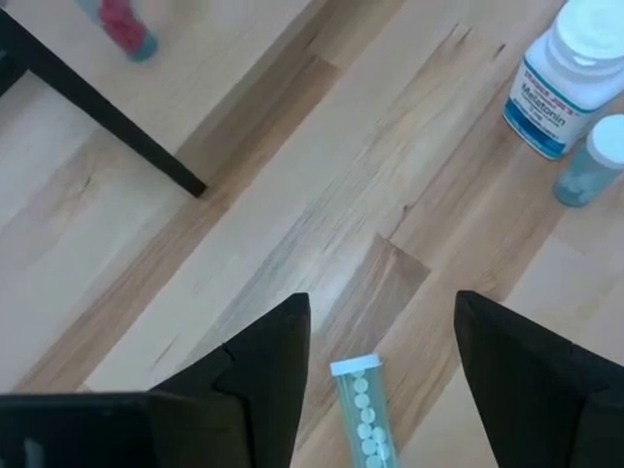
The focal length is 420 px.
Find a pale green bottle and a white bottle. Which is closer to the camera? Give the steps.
Pale green bottle: at (362, 415), depth: about 21.7 cm
White bottle: at (573, 65), depth: about 19.5 cm
Comparison: 19.5 < 21.7
Closer to the camera: white bottle
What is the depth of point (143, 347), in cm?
26.2
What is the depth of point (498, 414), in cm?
8.2
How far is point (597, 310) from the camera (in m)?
0.23
